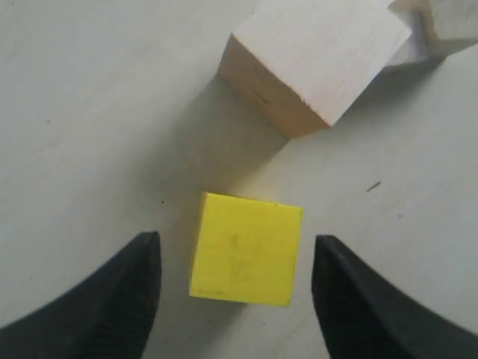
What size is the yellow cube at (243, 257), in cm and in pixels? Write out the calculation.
True size ≈ 5.8 cm
Edge pixels: (238, 302), (251, 199)
Size in the image = sqrt((251 - 238)^2 + (302 - 199)^2) = 104 px
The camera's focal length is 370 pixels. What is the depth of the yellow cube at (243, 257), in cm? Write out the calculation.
Depth = focal length * true size / size in the image = 370 * 5.8 / 104 = 20.6 cm
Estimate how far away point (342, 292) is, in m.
0.093
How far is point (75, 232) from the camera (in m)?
0.259
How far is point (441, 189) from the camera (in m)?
0.303
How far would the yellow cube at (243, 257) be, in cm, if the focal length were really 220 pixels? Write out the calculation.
Depth = focal length * true size / size in the image = 220 * 5.8 / 104 = 12.3 cm
